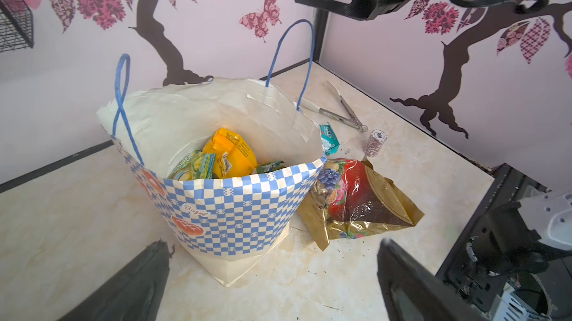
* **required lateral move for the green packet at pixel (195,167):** left
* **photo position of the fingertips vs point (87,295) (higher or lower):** higher
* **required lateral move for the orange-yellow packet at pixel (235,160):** left
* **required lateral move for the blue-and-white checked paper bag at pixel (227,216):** left
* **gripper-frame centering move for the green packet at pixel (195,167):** left 16.3 centimetres; down 19.1 centimetres
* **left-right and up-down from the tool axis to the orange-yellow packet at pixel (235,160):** left 7.2 centimetres; down 17.6 centimetres
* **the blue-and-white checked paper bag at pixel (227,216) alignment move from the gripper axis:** left 5.2 centimetres; down 12.2 centimetres
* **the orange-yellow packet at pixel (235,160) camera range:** 46.9 centimetres
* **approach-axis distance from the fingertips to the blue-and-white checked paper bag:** 13.2 centimetres
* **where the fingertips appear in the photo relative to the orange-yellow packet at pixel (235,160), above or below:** below
